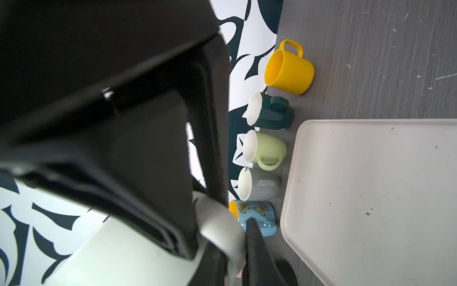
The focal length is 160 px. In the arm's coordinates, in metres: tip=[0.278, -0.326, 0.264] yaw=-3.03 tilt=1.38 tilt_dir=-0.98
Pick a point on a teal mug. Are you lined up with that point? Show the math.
Teal mug: at (269, 116)
Spot straight below the gripper: (446, 237)
Gap right in the picture ~ -0.150 m
Gap up in the picture ~ 0.252 m
Picture right, in the arm's axes = (cos(yaw), sin(yaw)) = (cos(-3.03), sin(-3.03)) = (-0.994, -0.111)
Picture up, in the arm's axes = (-sin(yaw), cos(yaw)) = (0.111, -0.994)
Move = gap right * picture right + gap up * picture up = -0.150 * (-0.994, -0.111) + 0.252 * (0.111, -0.994) = (0.177, -0.234) m
New position = tip + move = (0.278, -0.326) + (0.177, -0.234) = (0.455, -0.560) m
Distance to move = sqrt(0.177**2 + (-0.234)**2) = 0.293 m
Lined up (within 0.02 m)? 0.293 >= 0.02, so no
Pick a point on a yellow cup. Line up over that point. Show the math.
Yellow cup: at (289, 70)
Spot straight below the gripper: (446, 237)
Gap right in the picture ~ -0.061 m
Gap up in the picture ~ 0.310 m
Picture right, in the arm's axes = (cos(yaw), sin(yaw)) = (cos(-3.03), sin(-3.03)) = (-0.994, -0.111)
Picture up, in the arm's axes = (-sin(yaw), cos(yaw)) = (0.111, -0.994)
Move = gap right * picture right + gap up * picture up = -0.061 * (-0.994, -0.111) + 0.310 * (0.111, -0.994) = (0.095, -0.301) m
New position = tip + move = (0.278, -0.326) + (0.095, -0.301) = (0.373, -0.627) m
Distance to move = sqrt(0.095**2 + (-0.301)**2) = 0.316 m
Lined up already (within 0.02 m)? 0.316 >= 0.02, so no
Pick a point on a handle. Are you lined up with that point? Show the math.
Handle: at (222, 230)
Spot straight below the gripper: (446, 237)
Gap right in the picture ~ 0.020 m, after correcting for the viewing angle (in raw pixels, the point is left of the landing spot)
Gap up in the picture ~ -0.003 m
Picture right, in the arm's axes = (cos(yaw), sin(yaw)) = (cos(-3.03), sin(-3.03)) = (-0.994, -0.111)
Picture up, in the arm's axes = (-sin(yaw), cos(yaw)) = (0.111, -0.994)
Move = gap right * picture right + gap up * picture up = 0.020 * (-0.994, -0.111) + (-0.003) * (0.111, -0.994) = (-0.020, 0.001) m
New position = tip + move = (0.278, -0.326) + (-0.020, 0.001) = (0.258, -0.325) m
Distance to move = sqrt((-0.020)**2 + 0.001**2) = 0.02002 m
Lined up (within 0.02 m)? 0.02002 >= 0.02, so no
